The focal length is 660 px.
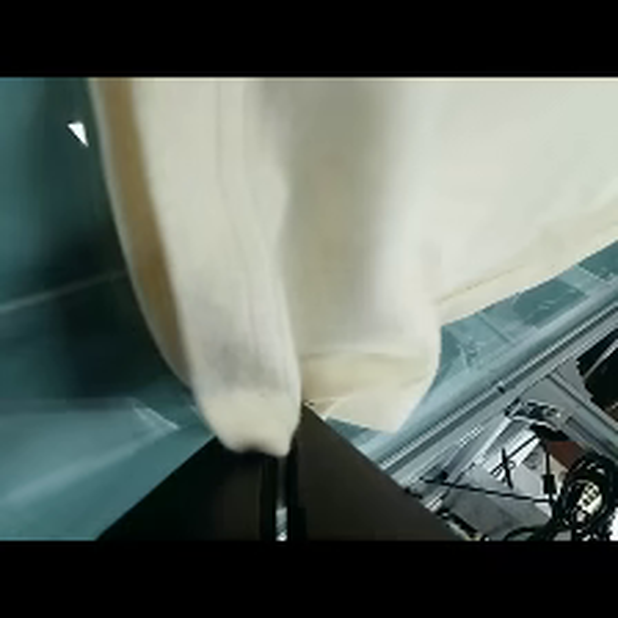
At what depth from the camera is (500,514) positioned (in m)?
0.505

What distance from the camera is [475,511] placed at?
1.687ft

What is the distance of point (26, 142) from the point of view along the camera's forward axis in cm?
7.6
